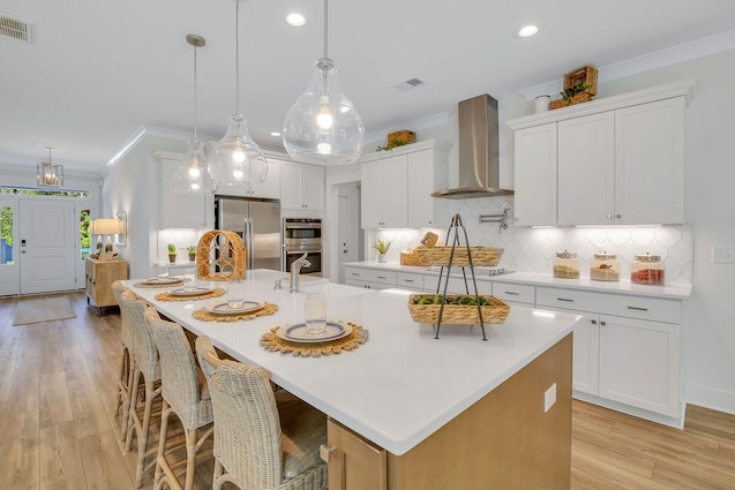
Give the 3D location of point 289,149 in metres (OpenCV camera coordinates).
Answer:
(-0.46, -0.56, 2.12)

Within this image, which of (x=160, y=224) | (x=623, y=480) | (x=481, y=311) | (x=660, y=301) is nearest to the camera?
(x=481, y=311)

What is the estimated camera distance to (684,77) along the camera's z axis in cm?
277

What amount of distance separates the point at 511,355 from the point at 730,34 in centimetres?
315

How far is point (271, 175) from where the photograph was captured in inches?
208

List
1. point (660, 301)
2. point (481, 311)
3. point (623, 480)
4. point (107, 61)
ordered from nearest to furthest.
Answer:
point (481, 311), point (623, 480), point (660, 301), point (107, 61)

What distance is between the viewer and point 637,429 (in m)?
2.41

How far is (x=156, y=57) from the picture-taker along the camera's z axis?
9.58 feet

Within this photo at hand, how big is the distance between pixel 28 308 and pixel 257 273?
567cm

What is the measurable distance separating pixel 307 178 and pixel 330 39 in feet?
10.4

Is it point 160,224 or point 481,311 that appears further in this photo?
point 160,224

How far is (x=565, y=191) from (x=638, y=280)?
0.89 metres

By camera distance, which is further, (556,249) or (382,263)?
(382,263)

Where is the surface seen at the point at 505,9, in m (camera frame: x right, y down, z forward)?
(0.89, -1.52, 2.32)

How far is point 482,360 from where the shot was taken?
1127 mm

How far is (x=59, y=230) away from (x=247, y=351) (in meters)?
9.42

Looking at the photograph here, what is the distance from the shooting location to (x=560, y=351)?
1.53m

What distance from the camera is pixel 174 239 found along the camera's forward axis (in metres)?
4.95

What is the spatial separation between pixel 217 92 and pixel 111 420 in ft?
9.86

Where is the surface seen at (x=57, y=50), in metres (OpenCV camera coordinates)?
(-2.42, -1.52, 2.80)

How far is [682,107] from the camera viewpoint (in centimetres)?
254

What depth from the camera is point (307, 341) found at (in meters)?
1.25
